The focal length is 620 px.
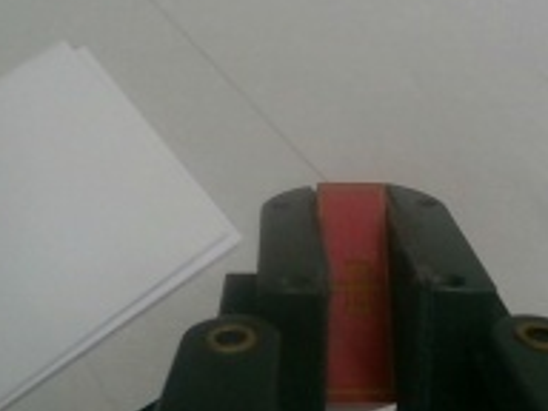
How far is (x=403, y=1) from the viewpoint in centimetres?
23.9

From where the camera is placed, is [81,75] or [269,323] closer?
[269,323]

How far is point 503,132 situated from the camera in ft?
0.679

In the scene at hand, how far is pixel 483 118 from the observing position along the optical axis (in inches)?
8.27

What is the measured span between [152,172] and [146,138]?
1.4 cm

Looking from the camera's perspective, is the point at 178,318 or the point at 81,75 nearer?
the point at 178,318

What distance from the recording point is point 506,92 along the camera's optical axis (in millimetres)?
215

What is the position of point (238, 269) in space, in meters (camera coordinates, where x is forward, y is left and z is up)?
(0.190, 0.011, -0.020)

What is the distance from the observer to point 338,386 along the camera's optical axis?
88 millimetres

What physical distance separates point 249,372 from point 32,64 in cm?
20.3

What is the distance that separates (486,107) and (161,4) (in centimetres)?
13.1

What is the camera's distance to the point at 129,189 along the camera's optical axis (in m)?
0.205

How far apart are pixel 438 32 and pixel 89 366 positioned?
0.167 meters

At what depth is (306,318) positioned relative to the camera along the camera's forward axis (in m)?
0.078

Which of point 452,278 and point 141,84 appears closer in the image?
point 452,278

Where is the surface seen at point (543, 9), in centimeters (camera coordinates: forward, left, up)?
(23.3, -10.3, 7.5)

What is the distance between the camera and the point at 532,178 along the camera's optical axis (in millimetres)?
198
